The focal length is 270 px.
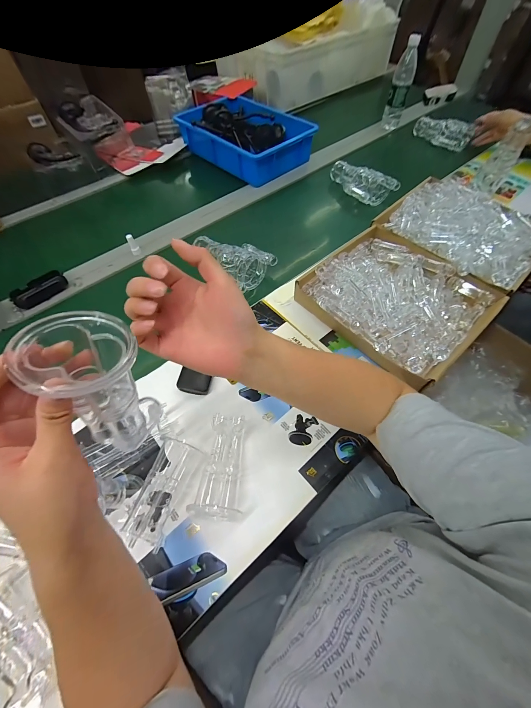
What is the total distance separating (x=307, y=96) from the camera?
1128mm

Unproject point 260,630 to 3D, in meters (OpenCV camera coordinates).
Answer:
(-0.007, 0.398, 0.395)

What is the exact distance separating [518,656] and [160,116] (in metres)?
1.407

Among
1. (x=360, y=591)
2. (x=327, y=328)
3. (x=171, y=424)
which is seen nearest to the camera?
(x=360, y=591)

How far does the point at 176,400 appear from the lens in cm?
47.0

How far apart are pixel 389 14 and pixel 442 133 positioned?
2.256 ft

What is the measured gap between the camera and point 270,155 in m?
0.799

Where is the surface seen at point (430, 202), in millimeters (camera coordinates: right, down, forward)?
(400, -367, 664)

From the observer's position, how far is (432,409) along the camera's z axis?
300 mm

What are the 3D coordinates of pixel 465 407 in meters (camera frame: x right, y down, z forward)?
(0.523, 0.139, 0.716)

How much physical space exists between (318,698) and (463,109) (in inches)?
77.76

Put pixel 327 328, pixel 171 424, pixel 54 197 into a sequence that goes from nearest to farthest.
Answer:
pixel 171 424 → pixel 327 328 → pixel 54 197

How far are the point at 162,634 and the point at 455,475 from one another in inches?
12.65

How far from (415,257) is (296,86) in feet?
3.221

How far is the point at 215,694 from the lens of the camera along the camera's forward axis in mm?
393

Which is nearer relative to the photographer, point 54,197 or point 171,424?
point 171,424

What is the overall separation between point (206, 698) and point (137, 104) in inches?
114.29

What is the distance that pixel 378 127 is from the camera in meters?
1.041

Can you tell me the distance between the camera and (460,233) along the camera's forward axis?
0.578m

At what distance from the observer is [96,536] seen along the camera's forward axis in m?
0.207

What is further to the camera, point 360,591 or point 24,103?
point 24,103

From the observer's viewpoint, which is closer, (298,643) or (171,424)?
(298,643)

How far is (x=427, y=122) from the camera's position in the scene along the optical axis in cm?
99.4
